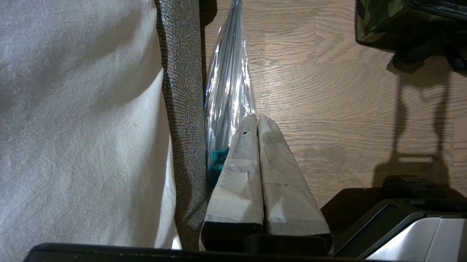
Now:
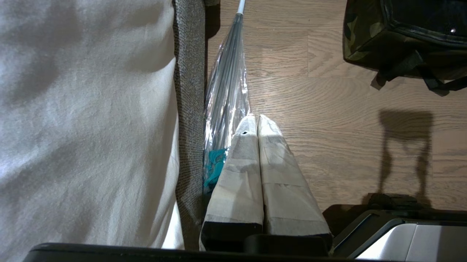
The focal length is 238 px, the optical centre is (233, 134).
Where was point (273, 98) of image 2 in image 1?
[278, 88]
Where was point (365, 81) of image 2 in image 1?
[379, 65]
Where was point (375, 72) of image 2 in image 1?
[392, 53]
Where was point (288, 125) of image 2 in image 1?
[295, 117]
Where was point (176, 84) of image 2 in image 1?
[167, 98]
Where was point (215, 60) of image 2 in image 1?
[214, 50]
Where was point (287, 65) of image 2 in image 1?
[293, 51]
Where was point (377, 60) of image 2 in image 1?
[394, 41]
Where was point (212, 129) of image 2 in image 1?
[214, 128]
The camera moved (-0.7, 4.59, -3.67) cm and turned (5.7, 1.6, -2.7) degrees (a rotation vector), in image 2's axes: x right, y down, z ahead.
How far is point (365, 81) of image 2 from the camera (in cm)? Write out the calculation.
In image 1: (379, 65)
Lens distortion: small
With the camera's turn undone = (379, 65) rotated by (-5.7, -1.6, 2.7) degrees = (369, 97)
Parallax in y = 97 - 81 = 16 px
Pixels from centre = 97 - 134 = -37 px
Depth = (focal length × move down - pixels from centre × move ahead) / parallax = (238 × 4.59 - (-37) × (-3.67)) / 16 = (1092.42 - 135.79) / 16 = 956.63 / 16 = 59.8 cm
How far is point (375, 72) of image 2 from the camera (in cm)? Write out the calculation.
In image 1: (392, 53)
Lens distortion: small
With the camera's turn undone = (392, 53) rotated by (-5.7, -1.6, 2.7) degrees = (381, 87)
Parallax in y = 87 - 72 = 15 px
Pixels from centre = 87 - 134 = -47 px
Depth = (focal length × move down - pixels from centre × move ahead) / parallax = (238 × 4.59 - (-47) × (-3.67)) / 15 = (1092.42 - 172.49) / 15 = 919.93 / 15 = 61.3 cm
